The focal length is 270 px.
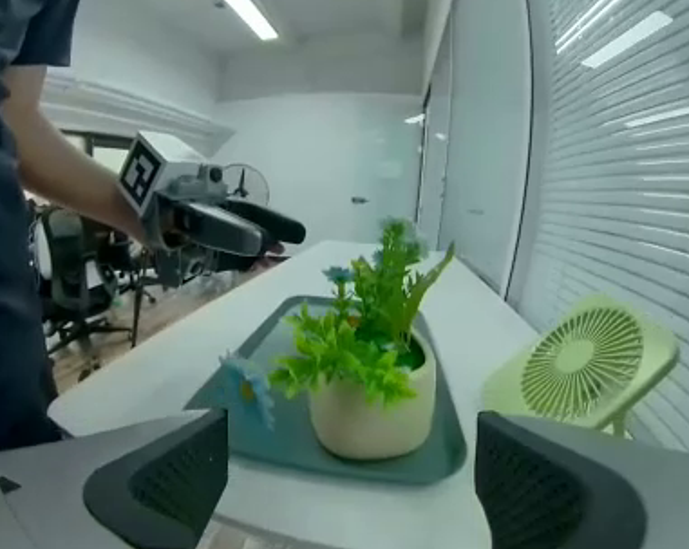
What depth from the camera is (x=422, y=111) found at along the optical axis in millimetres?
3196

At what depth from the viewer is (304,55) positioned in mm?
3229

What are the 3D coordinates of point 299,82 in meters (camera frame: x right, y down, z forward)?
(-0.646, -2.690, 3.373)

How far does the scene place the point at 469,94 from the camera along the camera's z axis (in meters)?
1.053

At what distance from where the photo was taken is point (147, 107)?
219.8cm

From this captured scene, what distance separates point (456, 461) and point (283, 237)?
290 millimetres

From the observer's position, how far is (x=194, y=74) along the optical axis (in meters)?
3.048

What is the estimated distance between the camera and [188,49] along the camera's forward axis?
9.033 feet

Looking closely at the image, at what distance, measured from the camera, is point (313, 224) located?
13.052 ft

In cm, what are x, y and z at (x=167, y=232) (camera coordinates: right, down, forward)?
(-17.7, -4.3, 24.8)

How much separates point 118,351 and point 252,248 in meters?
1.917

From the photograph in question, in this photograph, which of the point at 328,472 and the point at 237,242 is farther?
the point at 237,242

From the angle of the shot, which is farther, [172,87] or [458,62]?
[172,87]

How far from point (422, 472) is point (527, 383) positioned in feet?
0.452

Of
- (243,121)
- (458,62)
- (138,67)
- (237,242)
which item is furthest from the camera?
(243,121)

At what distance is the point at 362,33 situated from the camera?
2.945m

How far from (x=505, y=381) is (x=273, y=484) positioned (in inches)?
9.61

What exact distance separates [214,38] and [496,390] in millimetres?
4657

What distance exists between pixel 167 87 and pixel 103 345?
309.2cm

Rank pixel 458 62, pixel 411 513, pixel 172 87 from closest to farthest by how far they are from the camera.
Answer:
pixel 411 513
pixel 458 62
pixel 172 87

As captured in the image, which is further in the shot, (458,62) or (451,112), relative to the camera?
(451,112)

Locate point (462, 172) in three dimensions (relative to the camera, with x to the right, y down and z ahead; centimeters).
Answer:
(55.9, -49.1, 120.5)

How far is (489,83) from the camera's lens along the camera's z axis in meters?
0.783
